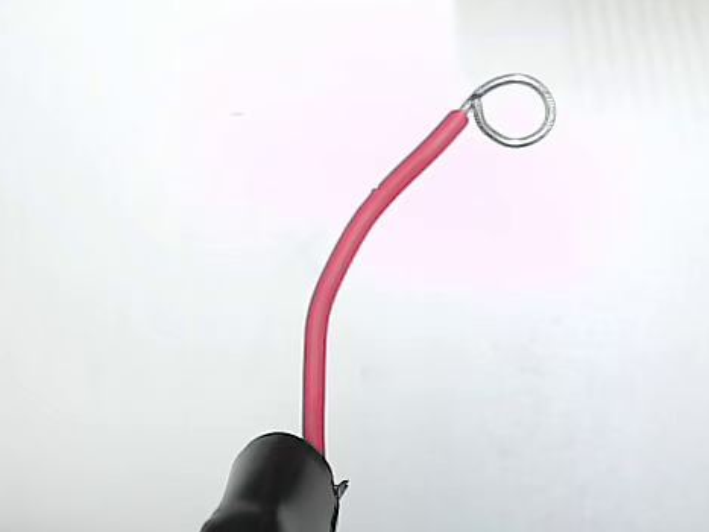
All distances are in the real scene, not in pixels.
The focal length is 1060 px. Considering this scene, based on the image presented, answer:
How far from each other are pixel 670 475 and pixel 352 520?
7.3cm

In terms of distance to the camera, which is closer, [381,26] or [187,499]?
[187,499]

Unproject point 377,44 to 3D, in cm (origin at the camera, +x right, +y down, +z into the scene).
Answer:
(0.6, -5.9, 27.8)

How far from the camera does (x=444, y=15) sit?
281 mm

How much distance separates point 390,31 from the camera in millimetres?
280

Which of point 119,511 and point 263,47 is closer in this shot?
point 119,511

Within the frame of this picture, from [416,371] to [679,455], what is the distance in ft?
0.212

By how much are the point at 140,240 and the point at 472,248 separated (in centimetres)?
8.2

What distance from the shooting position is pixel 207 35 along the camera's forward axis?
0.922ft

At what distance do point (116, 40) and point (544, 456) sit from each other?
16.2 centimetres

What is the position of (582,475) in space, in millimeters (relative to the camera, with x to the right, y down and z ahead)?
(51, 47, 229)

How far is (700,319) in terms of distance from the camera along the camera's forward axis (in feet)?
0.795

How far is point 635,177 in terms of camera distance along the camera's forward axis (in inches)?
10.18

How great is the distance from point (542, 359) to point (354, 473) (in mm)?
51

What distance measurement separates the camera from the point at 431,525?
0.740 ft

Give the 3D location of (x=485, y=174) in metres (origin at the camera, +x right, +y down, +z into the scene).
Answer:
(0.032, -0.023, 0.260)

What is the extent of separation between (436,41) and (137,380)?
120 mm

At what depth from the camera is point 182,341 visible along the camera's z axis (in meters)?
0.245

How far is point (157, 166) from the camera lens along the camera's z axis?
0.868 ft

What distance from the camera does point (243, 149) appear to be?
265mm

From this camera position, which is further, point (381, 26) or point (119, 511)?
point (381, 26)
